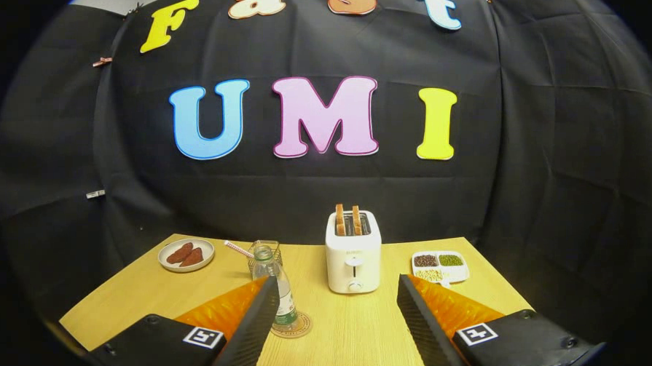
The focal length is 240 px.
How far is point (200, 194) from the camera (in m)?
0.82
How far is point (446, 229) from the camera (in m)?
0.91
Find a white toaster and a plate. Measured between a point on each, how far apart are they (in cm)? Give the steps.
White toaster: pixel (353, 250), depth ≈ 47.7 cm
Plate: pixel (198, 243), depth ≈ 72.6 cm
Offset across the image ≈ 54.0 cm
Depth offset = 72.6 - 47.7 = 24.9 cm
Total distance = sqrt(offset across the image^2 + depth offset^2) = sqrt(54.0^2 + 24.9^2) = 59.5 cm
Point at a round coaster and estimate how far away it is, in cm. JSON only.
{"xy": [301, 323], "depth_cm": 39.3}
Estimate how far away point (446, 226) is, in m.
0.91
